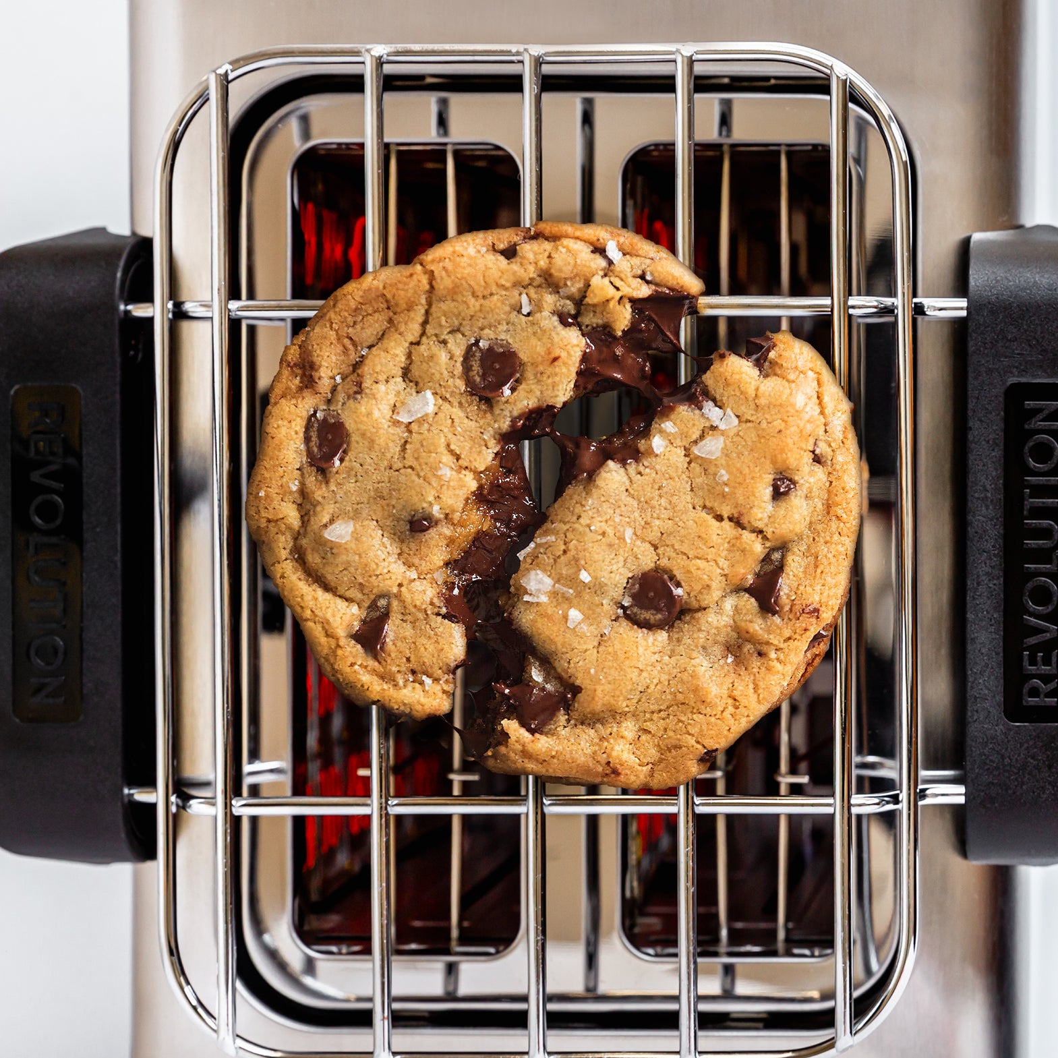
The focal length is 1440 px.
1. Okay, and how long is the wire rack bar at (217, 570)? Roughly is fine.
16 centimeters
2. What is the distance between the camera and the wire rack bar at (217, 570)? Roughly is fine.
24 centimeters
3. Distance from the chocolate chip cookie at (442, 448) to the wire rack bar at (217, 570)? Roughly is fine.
4 centimeters
